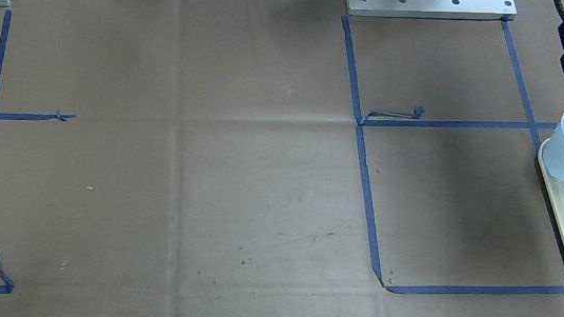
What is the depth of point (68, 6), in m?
1.056
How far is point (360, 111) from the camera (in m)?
0.994
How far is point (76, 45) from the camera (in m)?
1.029
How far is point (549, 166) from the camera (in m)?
0.938
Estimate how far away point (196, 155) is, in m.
0.945
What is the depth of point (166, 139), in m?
0.954
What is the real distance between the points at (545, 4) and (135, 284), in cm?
74.3
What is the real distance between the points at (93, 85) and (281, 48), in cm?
26.9
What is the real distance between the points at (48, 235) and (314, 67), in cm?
42.9
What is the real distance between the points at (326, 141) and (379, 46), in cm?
18.6
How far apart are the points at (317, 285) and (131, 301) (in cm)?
21.8
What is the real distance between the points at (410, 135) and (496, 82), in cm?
16.3
